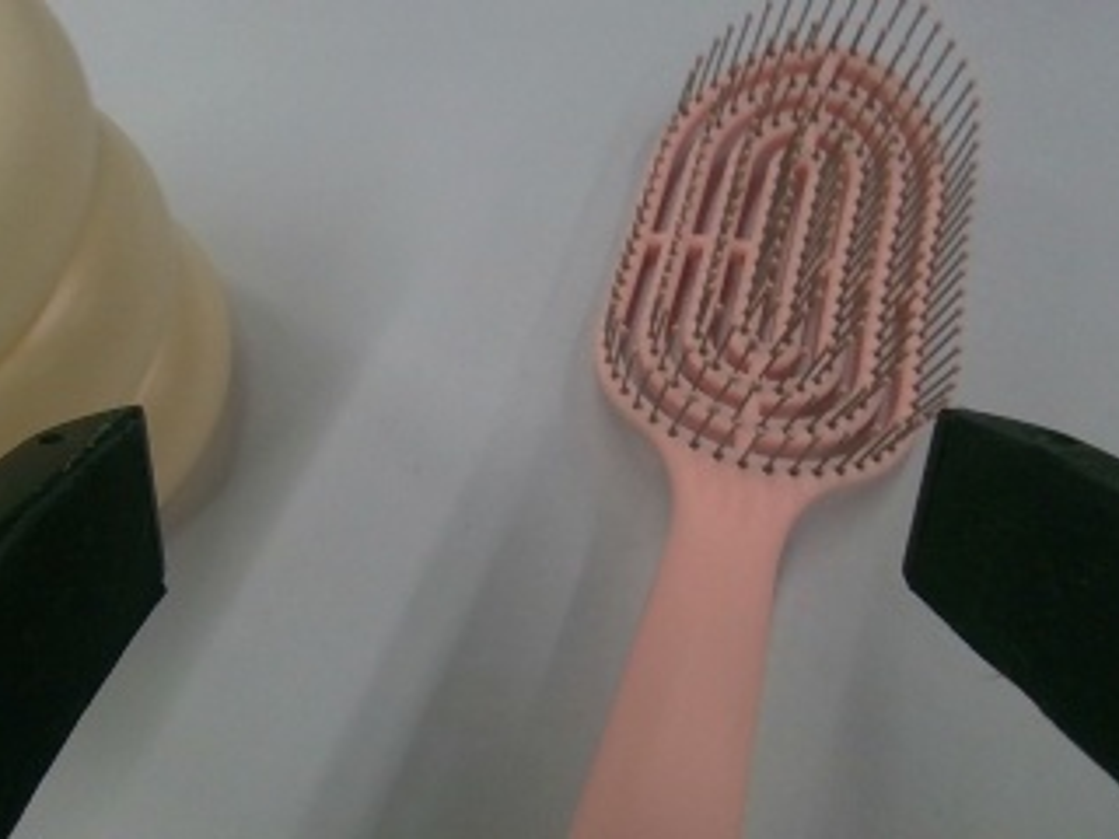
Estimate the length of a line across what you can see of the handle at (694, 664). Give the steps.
Actual size ≈ 2.2 cm
Opposite edges: (635, 649), (761, 681)
Size in pixels = √((761 − 635)² + (681 − 649)²) = 130 px
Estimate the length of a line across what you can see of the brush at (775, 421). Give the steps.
Actual size ≈ 6.0 cm
Opposite edges: (620, 408), (913, 434)
Size in pixels = √((913 − 620)² + (434 − 408)²) = 294 px
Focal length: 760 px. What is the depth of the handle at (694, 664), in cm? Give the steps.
Depth = focal length × actual size ÷ size in pixels = 760 × 2.2 ÷ 130 = 12.9 cm
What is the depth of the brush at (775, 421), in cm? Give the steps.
Depth = focal length × actual size ÷ size in pixels = 760 × 6.0 ÷ 294 = 15.5 cm
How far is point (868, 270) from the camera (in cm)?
17.0
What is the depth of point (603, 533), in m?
0.168
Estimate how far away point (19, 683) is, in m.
0.065
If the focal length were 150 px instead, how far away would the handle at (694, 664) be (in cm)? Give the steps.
Depth = focal length × actual size ÷ size in pixels = 150 × 2.2 ÷ 130 = 2.5 cm
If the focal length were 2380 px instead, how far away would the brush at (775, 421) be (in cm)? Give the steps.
Depth = focal length × actual size ÷ size in pixels = 2380 × 6.0 ÷ 294 = 48.6 cm
